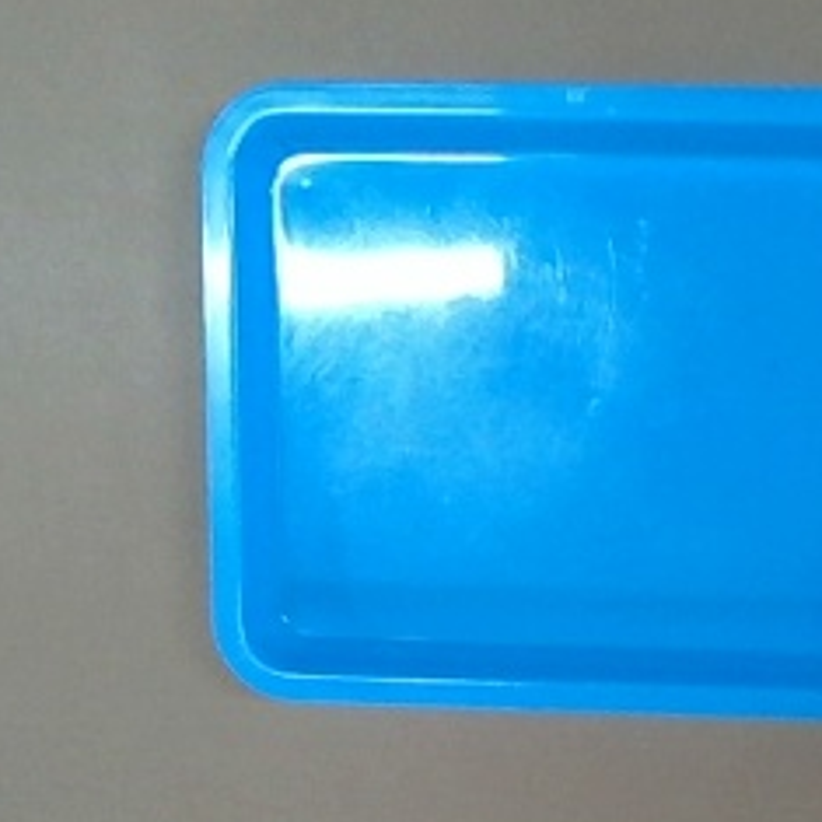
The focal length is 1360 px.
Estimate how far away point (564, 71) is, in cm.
57.9
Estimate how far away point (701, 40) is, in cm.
57.5
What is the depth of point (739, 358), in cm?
59.7
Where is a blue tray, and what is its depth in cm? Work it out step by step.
Position in the image: (599, 372)
Edge pixels: (587, 709), (602, 90)
Size in pixels = sqrt((602 - 587)^2 + (709 - 90)^2) = 619 px
Actual size: about 26.1 cm
Distance from the camera = focal length * actual size / size in pixels = 1360 * 26.1 / 619 = 57.3 cm
